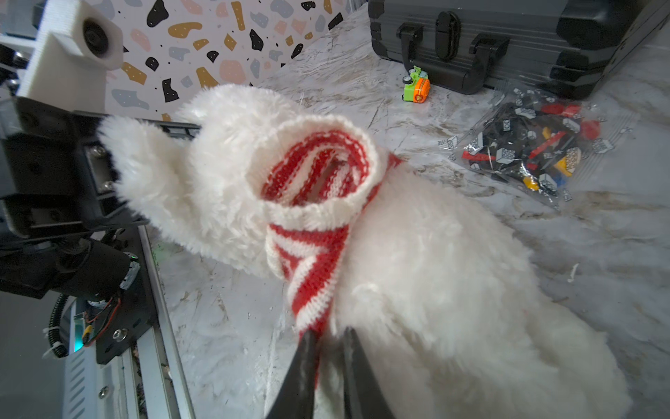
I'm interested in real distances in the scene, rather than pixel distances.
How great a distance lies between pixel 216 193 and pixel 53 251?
0.890 feet

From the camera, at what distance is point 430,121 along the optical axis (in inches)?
12.77

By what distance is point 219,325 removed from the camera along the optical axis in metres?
0.253

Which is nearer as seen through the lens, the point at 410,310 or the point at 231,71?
the point at 410,310

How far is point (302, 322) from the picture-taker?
87 mm

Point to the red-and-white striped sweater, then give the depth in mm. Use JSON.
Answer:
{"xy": [315, 247], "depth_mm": 87}

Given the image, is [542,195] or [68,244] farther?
[68,244]

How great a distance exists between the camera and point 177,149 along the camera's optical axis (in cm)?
12.1

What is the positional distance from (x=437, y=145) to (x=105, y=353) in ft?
1.482

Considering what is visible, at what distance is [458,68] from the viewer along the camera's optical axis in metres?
0.325

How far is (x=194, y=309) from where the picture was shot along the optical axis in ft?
0.899

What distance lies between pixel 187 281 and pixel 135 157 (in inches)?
9.51

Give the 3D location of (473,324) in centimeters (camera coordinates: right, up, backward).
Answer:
(5.2, -4.0, -8.6)

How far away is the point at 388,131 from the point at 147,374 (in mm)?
395

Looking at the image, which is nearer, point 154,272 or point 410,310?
point 410,310

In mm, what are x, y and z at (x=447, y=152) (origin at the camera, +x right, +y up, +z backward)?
(144, 62, -287)

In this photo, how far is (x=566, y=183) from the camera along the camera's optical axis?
211 mm

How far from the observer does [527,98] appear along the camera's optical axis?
0.251 meters
